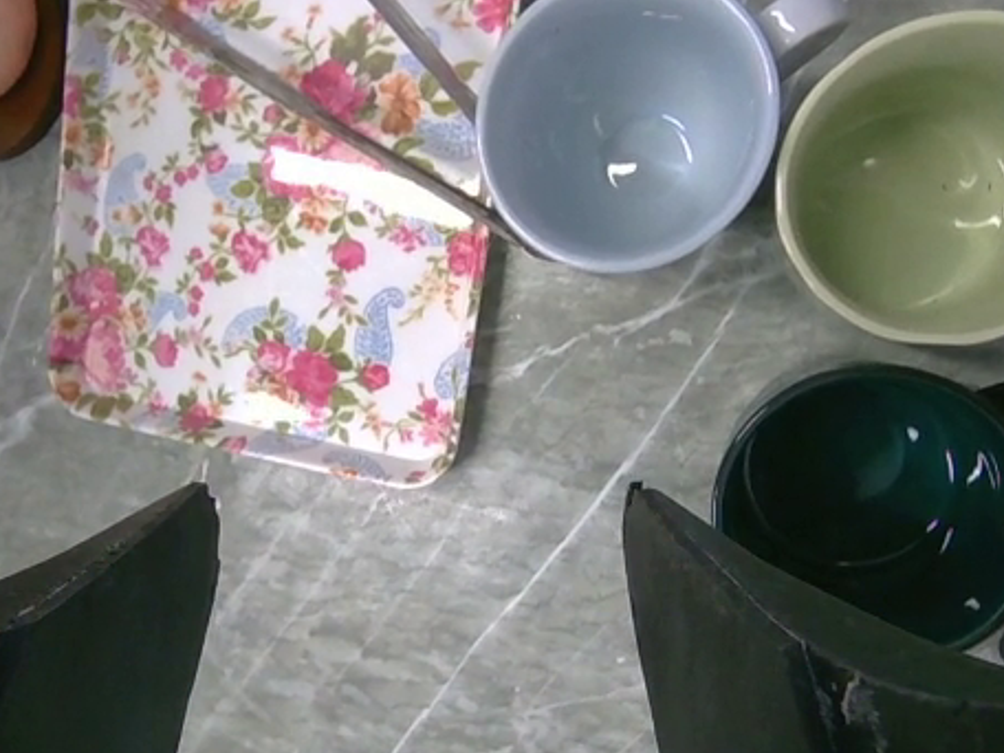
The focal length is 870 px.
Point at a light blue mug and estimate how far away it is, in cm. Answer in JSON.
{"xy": [633, 93], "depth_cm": 29.6}
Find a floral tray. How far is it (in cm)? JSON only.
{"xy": [254, 311], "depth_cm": 39.6}
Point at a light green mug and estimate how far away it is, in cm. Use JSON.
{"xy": [958, 168], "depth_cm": 30.1}
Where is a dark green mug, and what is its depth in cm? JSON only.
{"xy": [886, 483], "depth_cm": 31.3}
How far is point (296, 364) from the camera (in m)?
0.392
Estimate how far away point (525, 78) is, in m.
0.263
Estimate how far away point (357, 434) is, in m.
0.388
